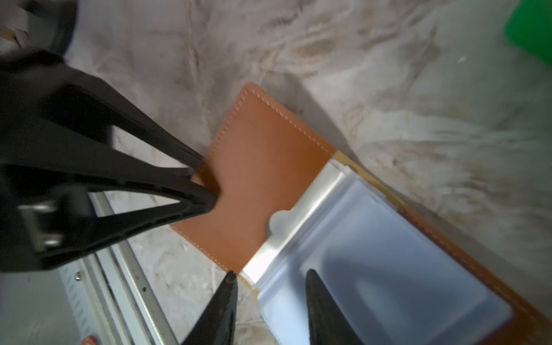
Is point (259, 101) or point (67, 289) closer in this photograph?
point (259, 101)

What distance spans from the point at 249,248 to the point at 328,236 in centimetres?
5.0

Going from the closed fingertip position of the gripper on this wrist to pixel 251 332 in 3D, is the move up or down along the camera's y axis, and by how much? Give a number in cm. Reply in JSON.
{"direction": "down", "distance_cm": 5.7}

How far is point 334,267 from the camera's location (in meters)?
0.103

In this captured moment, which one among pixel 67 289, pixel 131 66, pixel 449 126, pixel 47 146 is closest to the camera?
pixel 47 146

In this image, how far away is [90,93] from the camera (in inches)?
3.73

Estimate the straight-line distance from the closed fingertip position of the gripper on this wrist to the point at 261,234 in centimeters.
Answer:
2.9

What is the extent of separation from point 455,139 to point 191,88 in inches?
7.04

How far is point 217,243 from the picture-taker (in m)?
0.126

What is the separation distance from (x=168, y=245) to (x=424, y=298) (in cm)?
18.3

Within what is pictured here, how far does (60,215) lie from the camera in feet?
0.270

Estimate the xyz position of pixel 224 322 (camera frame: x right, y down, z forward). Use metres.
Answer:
(-0.017, 0.051, 0.069)

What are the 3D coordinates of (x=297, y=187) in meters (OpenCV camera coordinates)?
(0.015, 0.009, 0.109)

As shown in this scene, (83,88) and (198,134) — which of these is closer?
(83,88)

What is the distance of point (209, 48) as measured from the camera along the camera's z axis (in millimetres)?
157

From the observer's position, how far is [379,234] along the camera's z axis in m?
0.095

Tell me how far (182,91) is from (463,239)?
20.8 centimetres

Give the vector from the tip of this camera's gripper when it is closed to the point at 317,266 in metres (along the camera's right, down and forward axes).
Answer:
(0.026, -0.001, 0.013)

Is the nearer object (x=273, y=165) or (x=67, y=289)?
(x=273, y=165)

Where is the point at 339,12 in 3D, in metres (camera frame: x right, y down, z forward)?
(0.040, -0.088, 0.115)

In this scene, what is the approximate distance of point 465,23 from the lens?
0.090m

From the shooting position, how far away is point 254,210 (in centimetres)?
11.6

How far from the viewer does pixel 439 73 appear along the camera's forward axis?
0.094m

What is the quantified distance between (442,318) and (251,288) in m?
0.103

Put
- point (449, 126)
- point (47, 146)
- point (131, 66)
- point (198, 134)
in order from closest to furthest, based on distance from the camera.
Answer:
point (47, 146) < point (449, 126) < point (198, 134) < point (131, 66)

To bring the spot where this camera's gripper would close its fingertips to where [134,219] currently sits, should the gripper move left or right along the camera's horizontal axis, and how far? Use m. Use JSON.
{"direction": "left", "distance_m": 0.073}

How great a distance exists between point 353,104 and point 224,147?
0.253ft
